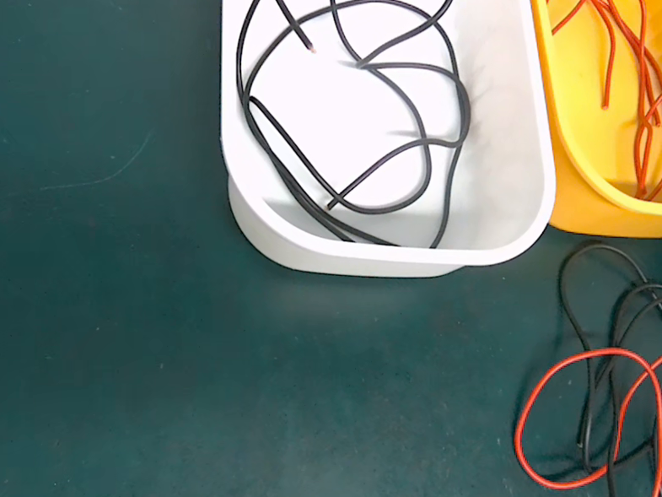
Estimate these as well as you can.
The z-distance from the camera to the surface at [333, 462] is 27 cm.
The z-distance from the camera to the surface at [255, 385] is 27 cm.
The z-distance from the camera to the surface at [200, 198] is 29 cm.
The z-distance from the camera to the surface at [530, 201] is 28 cm.
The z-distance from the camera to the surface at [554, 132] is 30 cm.
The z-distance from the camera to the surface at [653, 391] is 34 cm.
